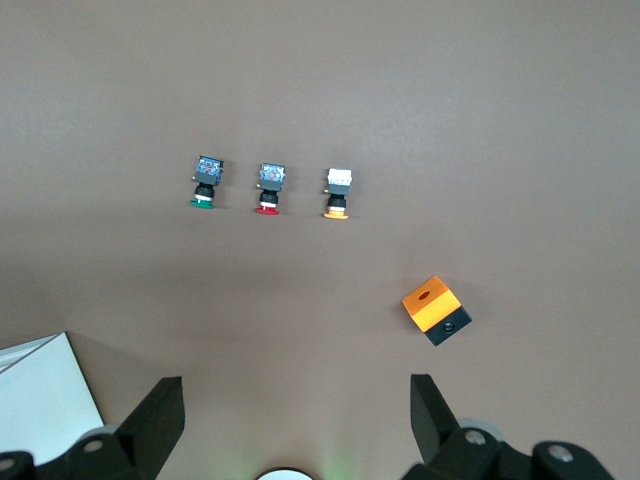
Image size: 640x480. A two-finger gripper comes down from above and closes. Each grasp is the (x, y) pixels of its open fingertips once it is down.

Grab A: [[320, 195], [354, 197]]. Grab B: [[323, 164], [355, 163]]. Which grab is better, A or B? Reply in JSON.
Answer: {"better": "A", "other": "slips"}

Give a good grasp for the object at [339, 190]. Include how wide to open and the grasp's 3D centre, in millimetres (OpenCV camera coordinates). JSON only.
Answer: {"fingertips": [[321, 191], [353, 193]], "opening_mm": 50, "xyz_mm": [24, -78, 617]}

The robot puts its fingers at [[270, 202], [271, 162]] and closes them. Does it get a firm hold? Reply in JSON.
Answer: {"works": false, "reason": "finger_hits_object"}

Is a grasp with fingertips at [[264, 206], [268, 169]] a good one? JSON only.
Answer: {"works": false, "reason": "too_narrow"}

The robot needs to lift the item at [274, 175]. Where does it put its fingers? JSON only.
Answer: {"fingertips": [[254, 186], [288, 191]]}

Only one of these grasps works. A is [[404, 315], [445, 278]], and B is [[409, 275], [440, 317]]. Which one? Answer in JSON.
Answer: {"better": "A", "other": "finger_hits_object"}

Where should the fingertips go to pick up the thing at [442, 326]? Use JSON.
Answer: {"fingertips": [[413, 328], [459, 294]]}

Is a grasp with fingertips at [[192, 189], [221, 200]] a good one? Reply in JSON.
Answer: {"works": true}

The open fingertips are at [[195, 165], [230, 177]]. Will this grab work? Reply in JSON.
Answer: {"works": true}

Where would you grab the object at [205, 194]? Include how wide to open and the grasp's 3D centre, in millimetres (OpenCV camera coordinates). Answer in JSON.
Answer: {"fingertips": [[192, 177], [226, 187]], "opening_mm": 55, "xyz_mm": [-179, -94, 612]}

